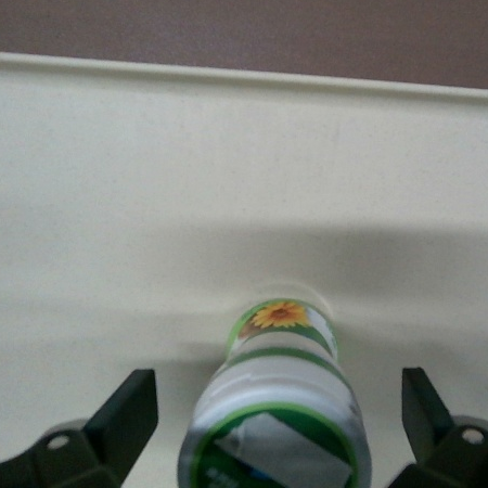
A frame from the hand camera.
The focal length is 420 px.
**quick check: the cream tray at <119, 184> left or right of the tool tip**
Left, judging by the image.

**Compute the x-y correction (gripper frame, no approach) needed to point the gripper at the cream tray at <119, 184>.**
Move the gripper 7.3 centimetres to the left and 6.8 centimetres up.

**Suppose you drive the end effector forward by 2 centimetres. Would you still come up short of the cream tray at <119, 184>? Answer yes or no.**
yes

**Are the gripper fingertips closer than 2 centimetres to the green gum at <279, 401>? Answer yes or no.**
no

